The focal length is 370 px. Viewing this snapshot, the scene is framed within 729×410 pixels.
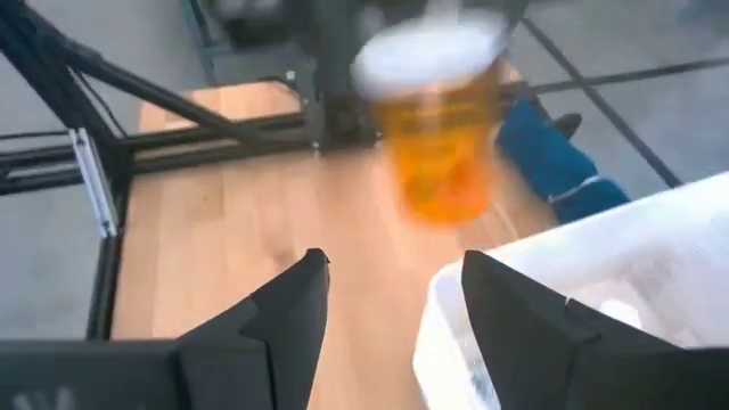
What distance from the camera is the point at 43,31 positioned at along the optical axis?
39.8 centimetres

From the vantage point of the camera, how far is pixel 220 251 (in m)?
0.519

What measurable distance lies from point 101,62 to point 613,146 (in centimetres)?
207.9

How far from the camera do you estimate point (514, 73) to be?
29.30 inches

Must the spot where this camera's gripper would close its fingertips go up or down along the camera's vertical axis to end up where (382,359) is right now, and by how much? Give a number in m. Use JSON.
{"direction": "down", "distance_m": 0.168}

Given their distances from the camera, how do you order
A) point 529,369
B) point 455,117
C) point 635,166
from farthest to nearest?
point 635,166
point 455,117
point 529,369

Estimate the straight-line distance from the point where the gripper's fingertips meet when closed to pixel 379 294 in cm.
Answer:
39.5

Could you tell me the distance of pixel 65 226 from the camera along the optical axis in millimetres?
532

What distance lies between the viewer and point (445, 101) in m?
0.122

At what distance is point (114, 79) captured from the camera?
1.490ft

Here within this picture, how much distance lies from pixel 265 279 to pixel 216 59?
168.8cm

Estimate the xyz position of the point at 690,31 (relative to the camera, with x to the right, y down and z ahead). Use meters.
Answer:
(2.115, -1.115, 2.379)

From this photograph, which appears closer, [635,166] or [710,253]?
[710,253]

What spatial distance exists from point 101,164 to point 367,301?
0.430 metres

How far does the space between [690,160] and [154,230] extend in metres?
2.272

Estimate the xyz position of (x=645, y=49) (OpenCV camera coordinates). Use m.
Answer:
(1.747, -0.957, 2.277)

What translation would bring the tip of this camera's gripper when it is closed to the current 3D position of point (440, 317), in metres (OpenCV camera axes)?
(0.044, 0.062, 0.154)

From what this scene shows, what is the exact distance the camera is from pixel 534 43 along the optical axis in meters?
2.291

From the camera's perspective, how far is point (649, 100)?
6.598ft

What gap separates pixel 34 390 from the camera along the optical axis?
3.5cm

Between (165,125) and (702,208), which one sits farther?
(165,125)

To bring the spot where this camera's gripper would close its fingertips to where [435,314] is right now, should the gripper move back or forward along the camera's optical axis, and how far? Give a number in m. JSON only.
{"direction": "forward", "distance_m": 0.163}

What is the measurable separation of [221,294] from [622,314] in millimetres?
511

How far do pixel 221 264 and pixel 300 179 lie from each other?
0.579ft

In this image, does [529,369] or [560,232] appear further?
[560,232]

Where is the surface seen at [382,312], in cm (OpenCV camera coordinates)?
(2.4, 14.0, 47.7)

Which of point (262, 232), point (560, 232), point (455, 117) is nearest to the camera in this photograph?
point (455, 117)
